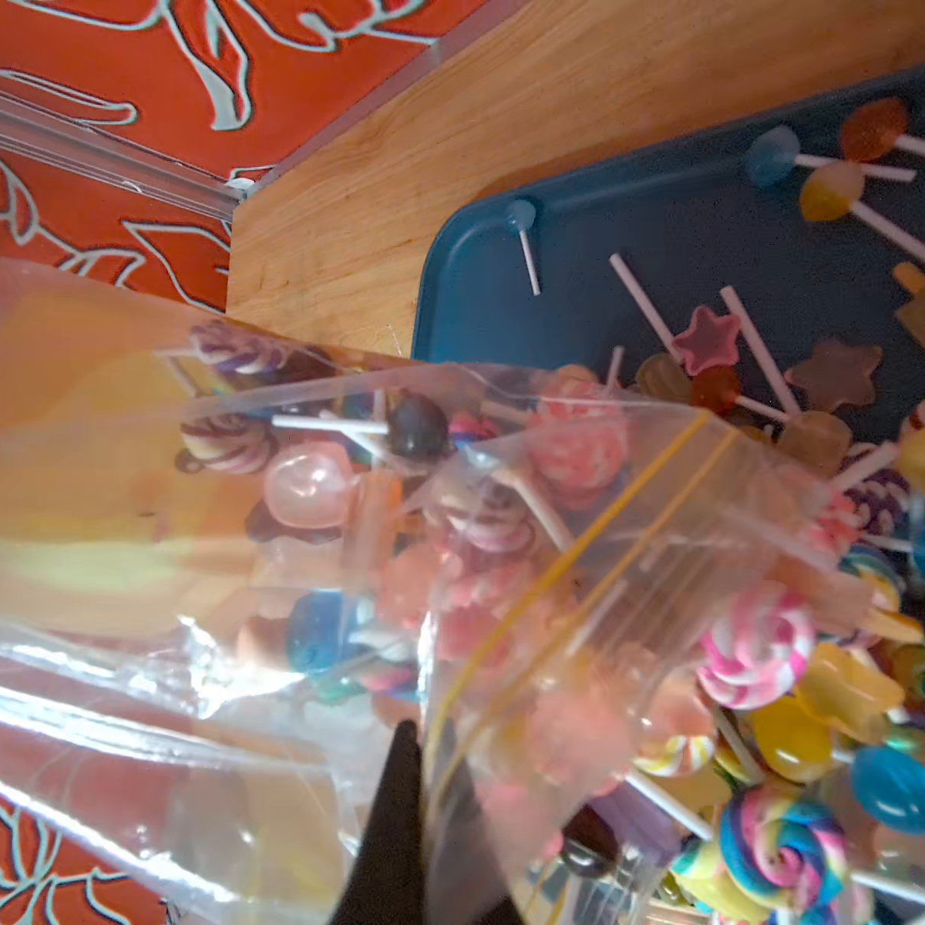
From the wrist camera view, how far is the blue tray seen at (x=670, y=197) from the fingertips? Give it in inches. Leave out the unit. 7.4
